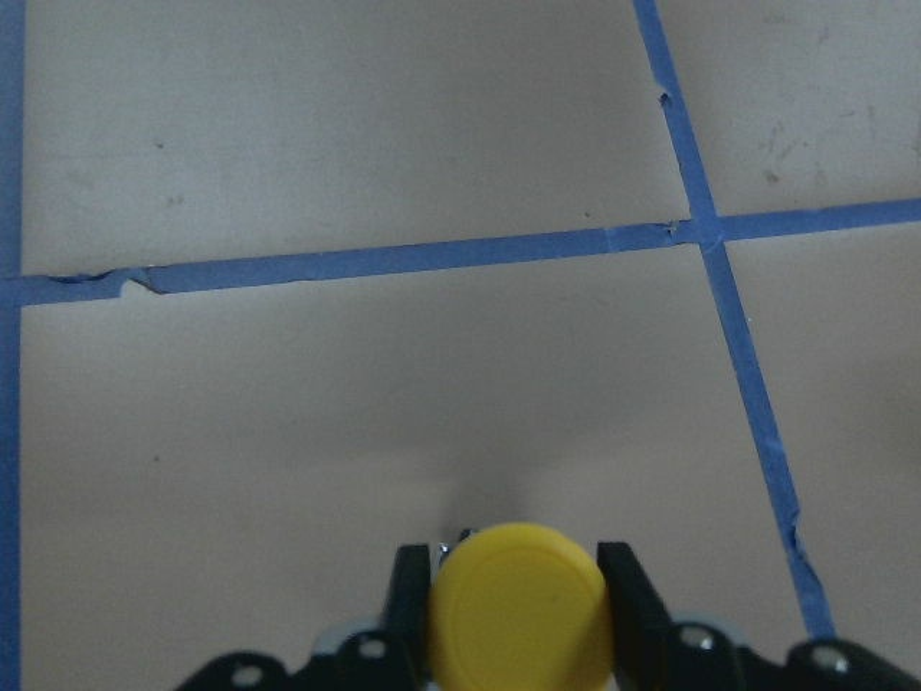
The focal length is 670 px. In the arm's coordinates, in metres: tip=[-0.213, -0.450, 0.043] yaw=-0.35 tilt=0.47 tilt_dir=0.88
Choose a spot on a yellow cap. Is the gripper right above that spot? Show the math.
Yellow cap: pixel (520, 612)
Where the gripper would land: (512, 586)
Offset right in the image: about -0.003 m
Offset up in the image: about -0.005 m
Image right, in the arm's axes = (cos(yaw), sin(yaw)) = (cos(-0.35), sin(-0.35)) = (0.939, -0.343)
Image up, in the arm's axes = (-sin(yaw), cos(yaw)) = (0.343, 0.939)
Move = offset right * image right + offset up * image up = -0.003 * (0.939, -0.343) + (-0.005) * (0.343, 0.939) = (-0.005, -0.004) m
New position = tip + move = (-0.213, -0.450) + (-0.005, -0.004) = (-0.218, -0.454) m
Length of the move = sqrt((-0.005)^2 + (-0.004)^2) = 0.006 m
Lined up (within 0.02 m)? 0.006 < 0.02, so yes
